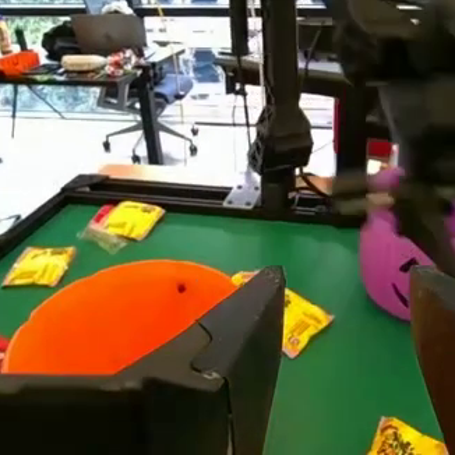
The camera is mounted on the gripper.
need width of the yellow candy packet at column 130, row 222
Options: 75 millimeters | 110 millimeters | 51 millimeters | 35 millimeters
75 millimeters
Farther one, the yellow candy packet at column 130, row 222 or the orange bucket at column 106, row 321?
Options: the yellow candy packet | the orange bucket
the yellow candy packet
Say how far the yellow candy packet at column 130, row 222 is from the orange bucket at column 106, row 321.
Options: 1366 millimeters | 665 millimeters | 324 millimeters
324 millimeters
